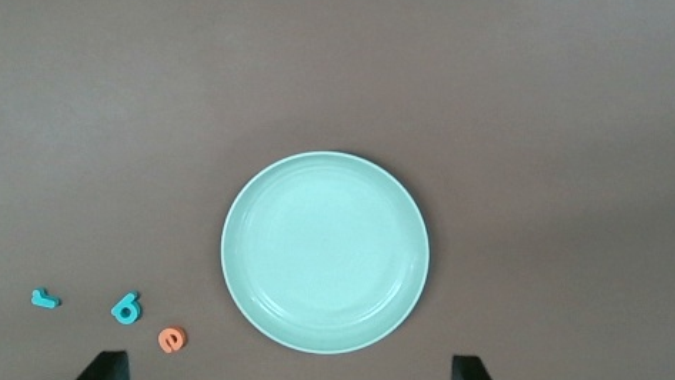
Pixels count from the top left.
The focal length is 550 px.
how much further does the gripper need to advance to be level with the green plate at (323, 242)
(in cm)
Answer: About 37.7 cm
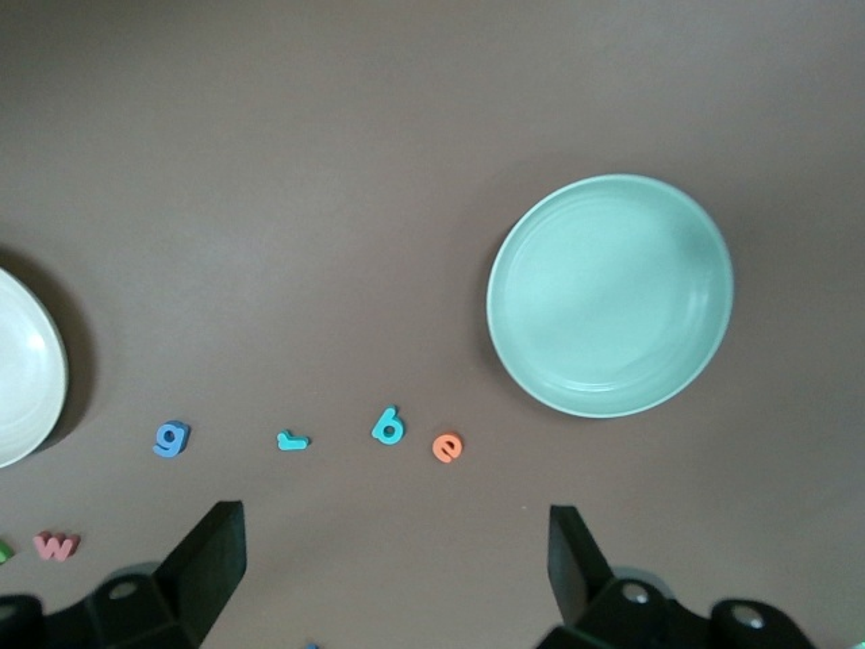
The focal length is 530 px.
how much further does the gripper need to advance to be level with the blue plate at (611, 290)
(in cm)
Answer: About 28.3 cm
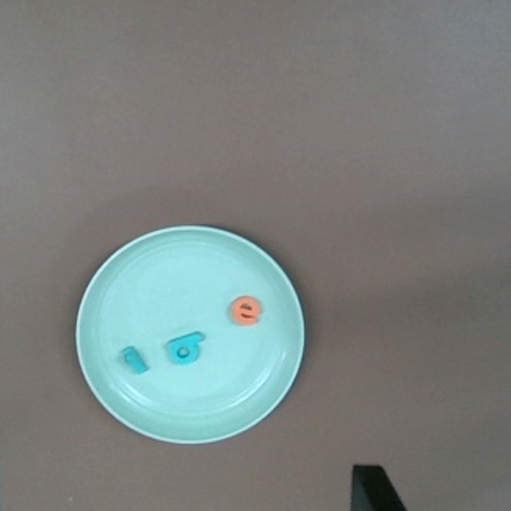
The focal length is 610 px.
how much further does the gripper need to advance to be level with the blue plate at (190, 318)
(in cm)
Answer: About 38.0 cm
